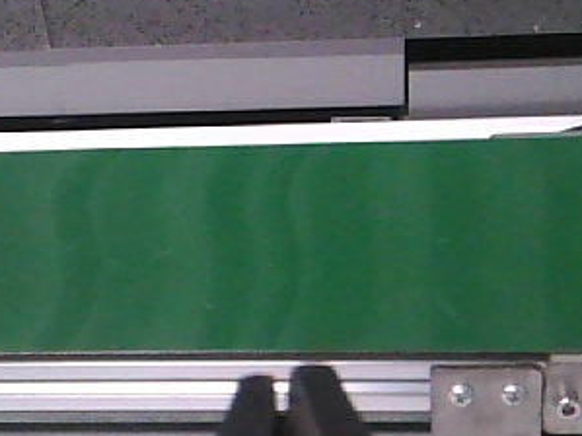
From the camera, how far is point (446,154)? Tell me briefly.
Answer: About 41.2 centimeters.
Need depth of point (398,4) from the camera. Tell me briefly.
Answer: Roughly 56.5 centimeters from the viewpoint.
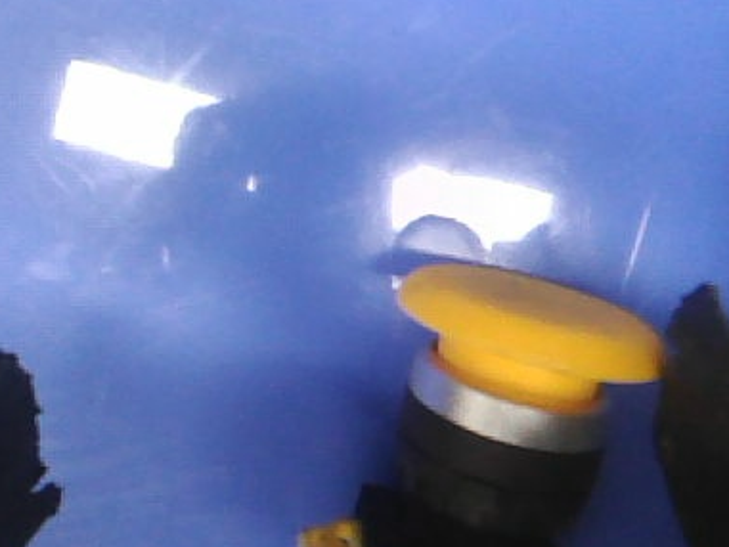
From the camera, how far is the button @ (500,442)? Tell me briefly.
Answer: About 12.7 centimeters.
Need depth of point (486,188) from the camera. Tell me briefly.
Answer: Roughly 15.4 centimeters from the viewpoint.
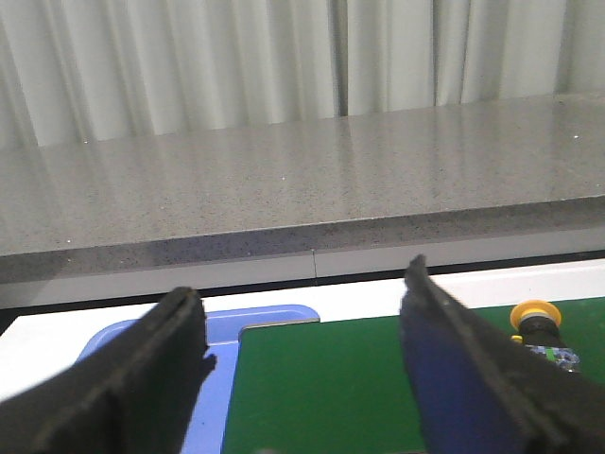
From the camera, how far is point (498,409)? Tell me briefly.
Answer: About 7.3 centimeters.
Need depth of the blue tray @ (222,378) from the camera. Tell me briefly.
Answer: Roughly 49.2 centimeters from the viewpoint.
